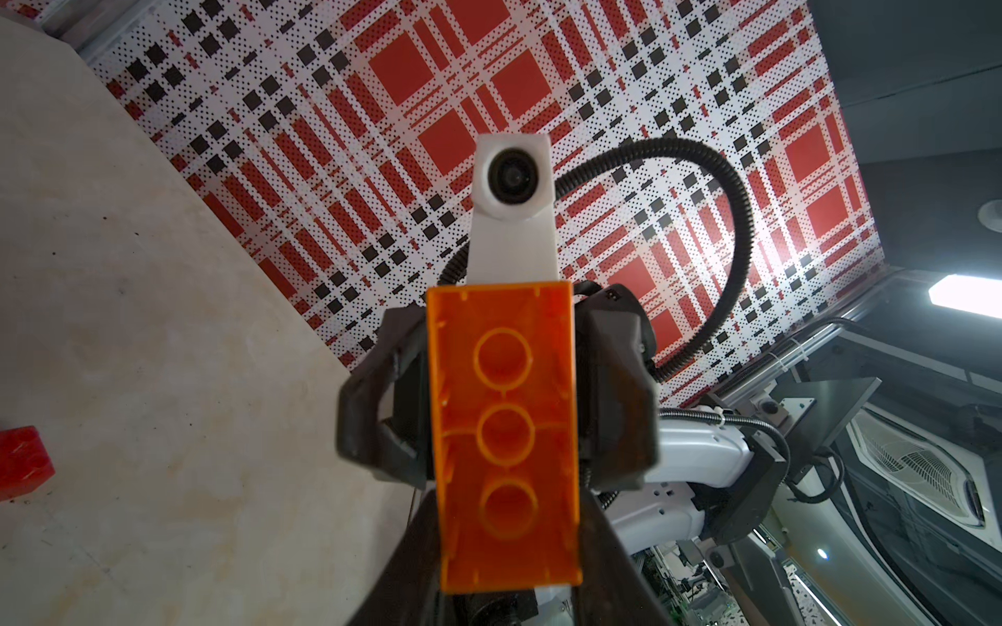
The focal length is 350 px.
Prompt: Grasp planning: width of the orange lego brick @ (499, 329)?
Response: 1.3 in, roughly.

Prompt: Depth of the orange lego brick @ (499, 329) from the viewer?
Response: The orange lego brick @ (499, 329) sits about 3.2 in away.

